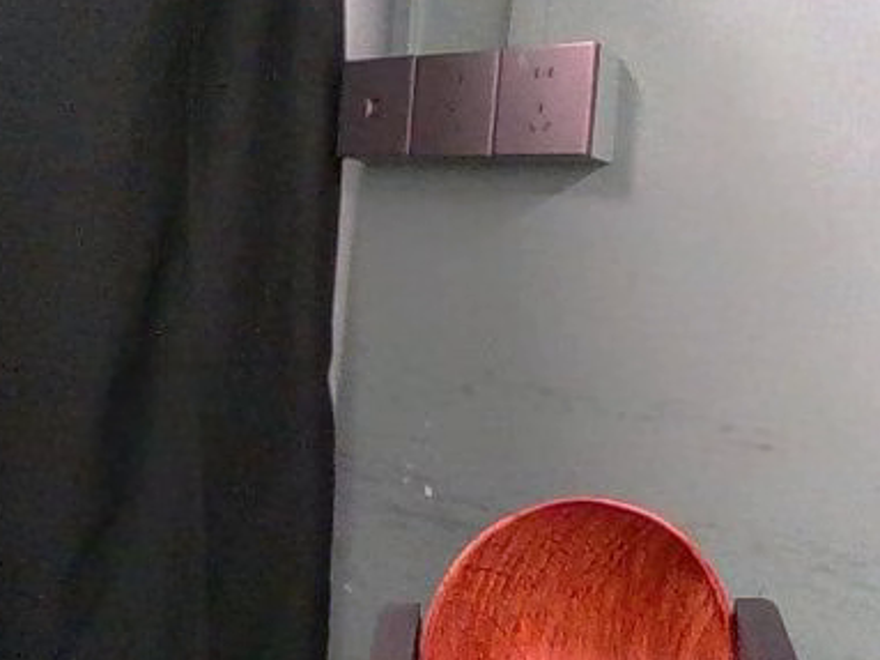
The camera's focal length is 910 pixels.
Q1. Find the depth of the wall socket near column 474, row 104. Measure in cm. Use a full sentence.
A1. The camera is separated from the wall socket near column 474, row 104 by 74 cm.

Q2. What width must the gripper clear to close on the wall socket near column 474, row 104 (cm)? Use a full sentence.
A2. For the wall socket near column 474, row 104, the width is 8 cm.

